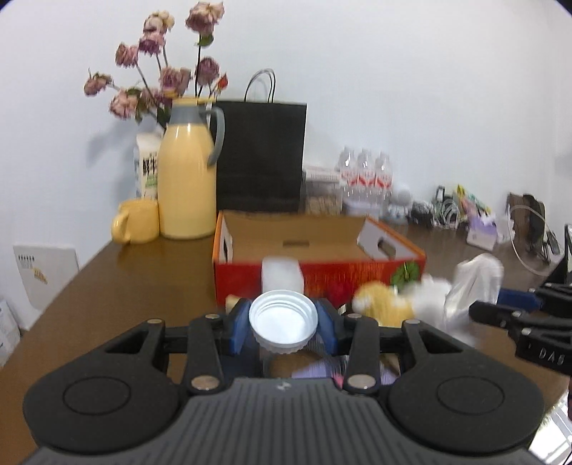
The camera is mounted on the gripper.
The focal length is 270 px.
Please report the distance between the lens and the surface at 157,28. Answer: 0.414 metres
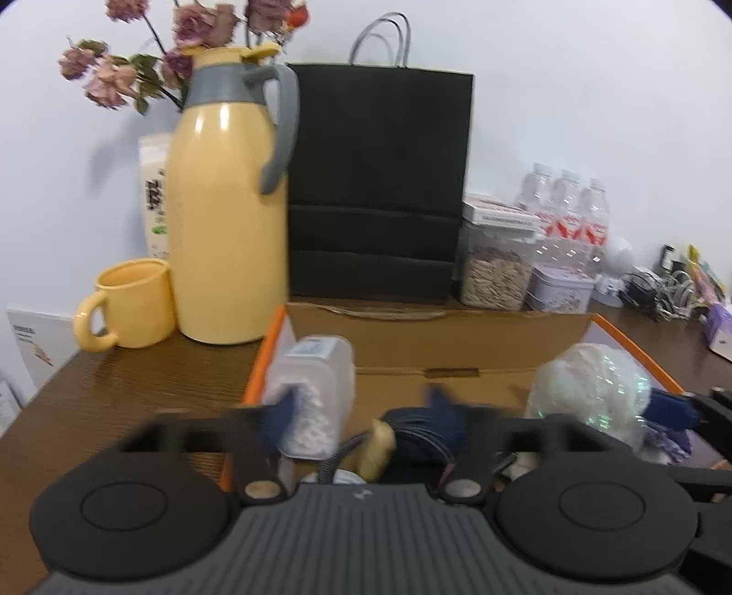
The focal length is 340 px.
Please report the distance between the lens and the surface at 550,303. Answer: 0.470 metres
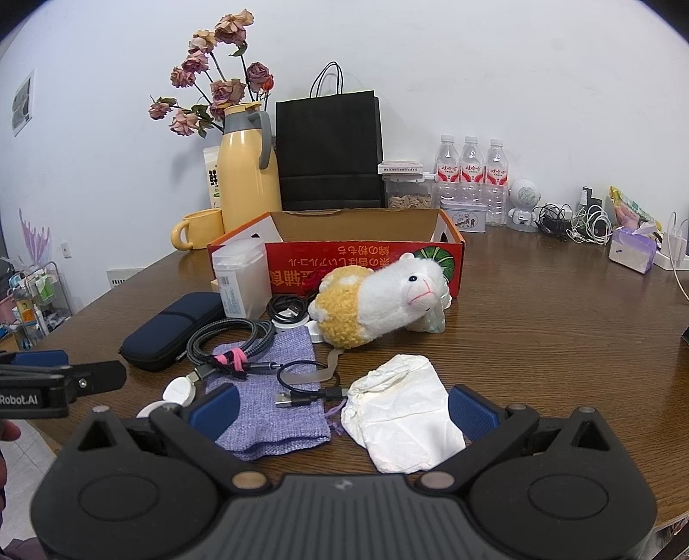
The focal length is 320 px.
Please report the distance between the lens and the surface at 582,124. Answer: 0.576 metres
